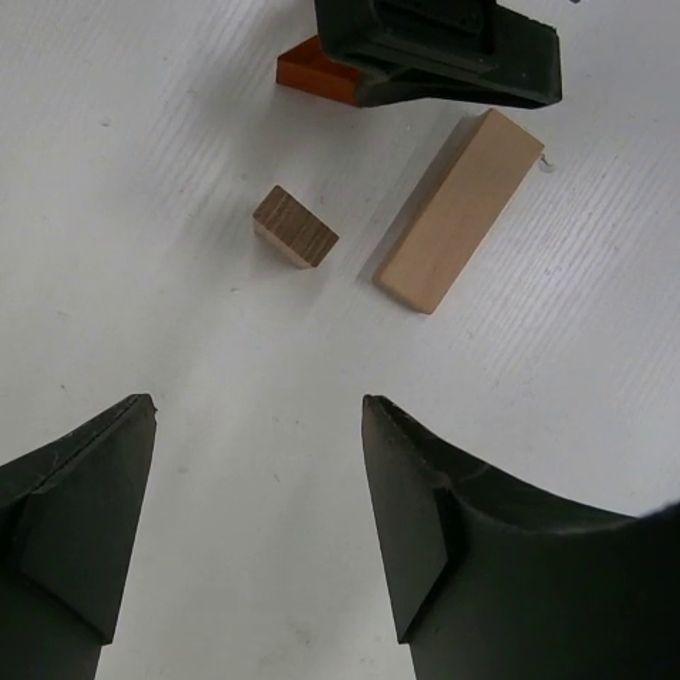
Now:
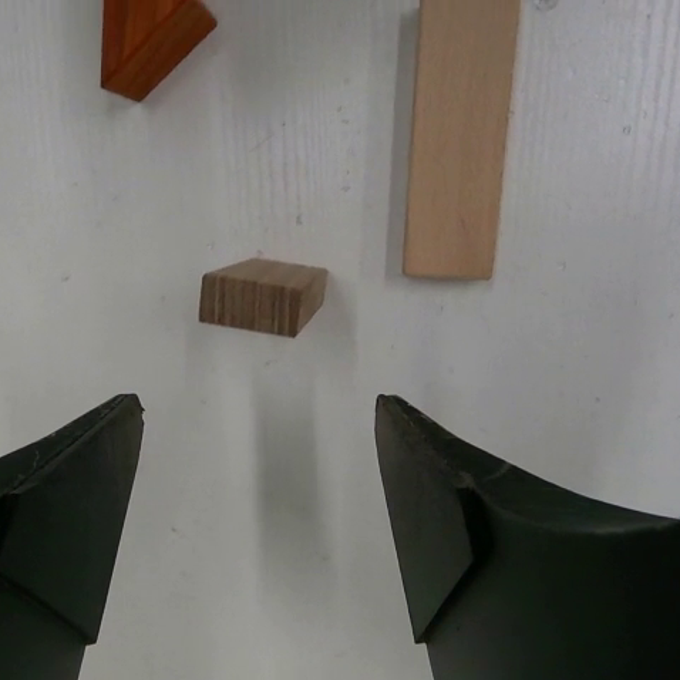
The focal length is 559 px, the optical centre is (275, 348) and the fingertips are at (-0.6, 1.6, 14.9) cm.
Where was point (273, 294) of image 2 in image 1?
[319, 228]
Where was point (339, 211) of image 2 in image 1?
[354, 211]
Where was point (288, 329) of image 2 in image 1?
[314, 258]
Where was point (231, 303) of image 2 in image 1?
[285, 217]
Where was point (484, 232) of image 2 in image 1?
[444, 282]
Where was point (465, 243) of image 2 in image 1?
[428, 283]
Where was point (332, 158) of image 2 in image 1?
[371, 171]
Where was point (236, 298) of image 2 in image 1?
[291, 215]
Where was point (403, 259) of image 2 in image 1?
[377, 270]
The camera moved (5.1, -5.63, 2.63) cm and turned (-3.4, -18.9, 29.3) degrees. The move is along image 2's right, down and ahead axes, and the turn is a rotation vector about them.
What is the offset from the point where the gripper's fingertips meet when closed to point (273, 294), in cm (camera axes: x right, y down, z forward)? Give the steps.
Same point in image 1: (319, 228)
Lens distortion: small
Without the rotation = (319, 228) rotated by (3.4, 18.9, -29.3) degrees = (429, 130)
Disparity in y = 130 − 294 = -164 px
Pixels from centre = 130 − 348 = -218 px
Depth = (focal length × move down − pixels from centre × move ahead) ÷ disparity = (559 × (-5.63) − (-218) × 2.63) ÷ (-164) = (-3147.17 − (-573.34)) ÷ (-164) = -2573.83 ÷ (-164) = 15.7 cm
Right of the camera = (x − centre x) × depth ÷ focal length = (273 − 275) × 15.7 ÷ 559 = -0.1 cm
Down from the camera = (y − centre y) × depth ÷ focal length = (294 − 348) × 15.7 ÷ 559 = -1.5 cm
From the fingertips = (right, down, depth) − fingertips = (-0.1, -1.5, 15.7) − (-0.6, 1.6, 14.9) = (0.5, -3.1, 0.8) cm
If I closed now, would that point be between the fingertips? no
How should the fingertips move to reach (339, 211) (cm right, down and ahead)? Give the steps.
Same point in image 1: (354, 211)
Lens distortion: small
Without the rotation = (354, 211) rotated by (3.4, 18.9, -29.3) degrees = (455, 90)
Disparity in y = 90 − 211 = -121 px
Pixels from centre = 90 − 348 = -258 px
Depth = (focal length × move down − pixels from centre × move ahead) ÷ disparity = (559 × (-5.63) − (-258) × 2.63) ÷ (-121) = (-3147.17 − (-678.54)) ÷ (-121) = -2468.63 ÷ (-121) = 20.4 cm
Right of the camera = (x − centre x) × depth ÷ focal length = (339 − 275) × 20.4 ÷ 559 = 2.3 cm
Down from the camera = (y − centre y) × depth ÷ focal length = (211 − 348) × 20.4 ÷ 559 = -5.0 cm
From the fingertips = (right, down, depth) − fingertips = (2.3, -5.0, 20.4) − (-0.6, 1.6, 14.9) = (2.9, -6.6, 5.5) cm
If I closed now, would that point be between the fingertips? no
